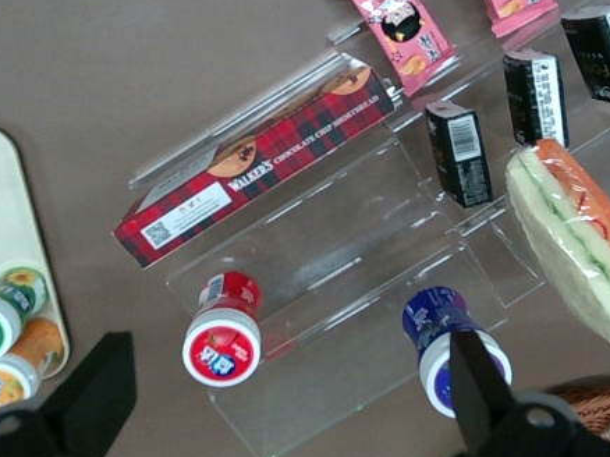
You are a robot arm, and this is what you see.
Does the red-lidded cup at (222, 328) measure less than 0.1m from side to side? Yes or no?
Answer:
Yes.
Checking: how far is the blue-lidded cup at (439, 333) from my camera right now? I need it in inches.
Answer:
I'd estimate 13.7in.
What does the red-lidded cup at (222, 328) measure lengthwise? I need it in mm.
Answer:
I'd guess 94mm.
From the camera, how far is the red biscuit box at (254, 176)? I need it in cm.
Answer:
Its depth is about 41.5cm.
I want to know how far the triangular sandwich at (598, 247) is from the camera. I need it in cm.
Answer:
Close to 34.0cm.
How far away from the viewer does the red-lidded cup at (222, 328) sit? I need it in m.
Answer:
0.375m, roughly.
